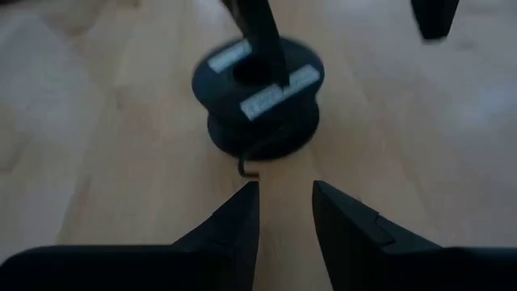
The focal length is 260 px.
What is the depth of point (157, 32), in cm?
23.4
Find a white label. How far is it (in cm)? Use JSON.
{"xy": [273, 95], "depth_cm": 11.9}
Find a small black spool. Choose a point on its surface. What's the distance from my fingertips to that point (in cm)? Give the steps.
Where the fingertips would meet: pixel (287, 192), depth ≈ 10.9 cm
Small black spool: pixel (257, 80), depth ≈ 13.4 cm
Ahead = object depth - fingertip depth = 13.4 - 10.9 = 2.5 cm
Right of the fingertips ≈ -1.3 cm
Down from the fingertips ≈ -5.2 cm
Total distance = sqrt(ahead^2 + right^2 + down^2) = sqrt(2.5^2 + (-1.3)^2 + (-5.2)^2) = 5.9 cm
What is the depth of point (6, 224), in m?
0.13
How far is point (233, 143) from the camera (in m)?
0.14
